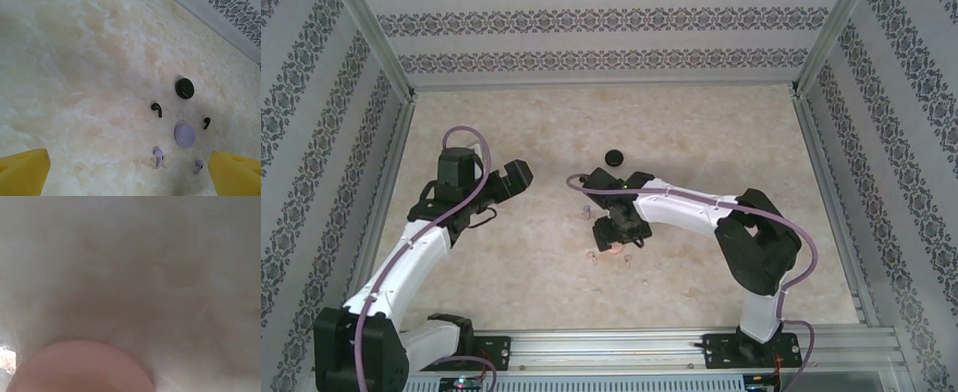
Prompt: Give me the range from the camera to the surface at [38, 387]. Answer in centimeters. No need to be exact.
Response: 11cm.

Prompt: Give me the range from the camera to the surface at [80, 346]. Answer in centimeters. No need to be exact.
Response: 11cm.

Prompt: Give me the range from the camera to the surface at [179, 371]. Answer in centimeters. No need to be exact.
Response: 11cm.

Prompt: Give me the range from the camera to the surface at [146, 348]. Answer in centimeters. No need to be exact.
Response: 11cm.

Prompt: Give me the range from the camera to the surface at [248, 343]. Answer in centimeters. No need to be exact.
Response: 11cm.

Prompt: Give me the range from the camera to the surface at [161, 305]. Answer in centimeters. No need to be exact.
Response: 11cm.

Prompt: The surface at [6, 201] — depth? Answer in centimeters. No need to be exact.
Response: 10cm.

Prompt: Give the 3D distance separating the surface at [161, 305] and the surface at [80, 346]. Answer in centimeters. No need to be exact.
Response: 3cm.

